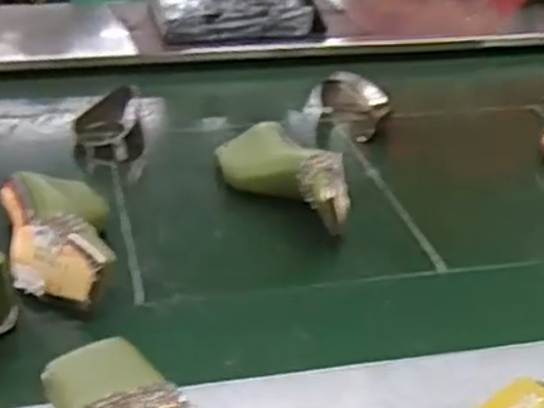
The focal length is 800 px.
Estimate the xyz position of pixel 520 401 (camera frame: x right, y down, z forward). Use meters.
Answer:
(0.177, 0.141, 0.575)

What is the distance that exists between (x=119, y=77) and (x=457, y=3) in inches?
25.99

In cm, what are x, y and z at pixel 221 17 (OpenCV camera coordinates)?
(-7.7, -28.1, 120.5)

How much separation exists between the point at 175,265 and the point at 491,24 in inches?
36.72

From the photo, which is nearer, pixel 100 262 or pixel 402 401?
pixel 402 401

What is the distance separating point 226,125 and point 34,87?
0.322 metres

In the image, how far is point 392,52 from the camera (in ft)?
4.607

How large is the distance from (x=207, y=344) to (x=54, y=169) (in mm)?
419

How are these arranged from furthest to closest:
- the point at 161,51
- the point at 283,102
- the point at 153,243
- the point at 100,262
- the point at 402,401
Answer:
the point at 283,102 > the point at 161,51 > the point at 153,243 > the point at 100,262 > the point at 402,401

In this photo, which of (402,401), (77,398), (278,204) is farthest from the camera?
(278,204)

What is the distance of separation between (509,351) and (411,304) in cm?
18.3

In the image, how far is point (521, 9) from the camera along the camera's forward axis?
4.839ft

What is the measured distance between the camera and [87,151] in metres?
1.000

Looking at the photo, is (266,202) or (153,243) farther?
(266,202)

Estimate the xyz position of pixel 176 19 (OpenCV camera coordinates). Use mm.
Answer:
(-143, -277, 1203)

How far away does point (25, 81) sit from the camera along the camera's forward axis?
1291 millimetres

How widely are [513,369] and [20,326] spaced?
42.6 cm

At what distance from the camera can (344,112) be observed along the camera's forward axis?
1106mm

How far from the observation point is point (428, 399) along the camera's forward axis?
610 mm

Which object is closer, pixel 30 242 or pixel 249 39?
pixel 30 242

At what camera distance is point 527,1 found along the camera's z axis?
4.801ft

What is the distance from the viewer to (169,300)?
0.772 m

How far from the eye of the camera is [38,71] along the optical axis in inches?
50.61
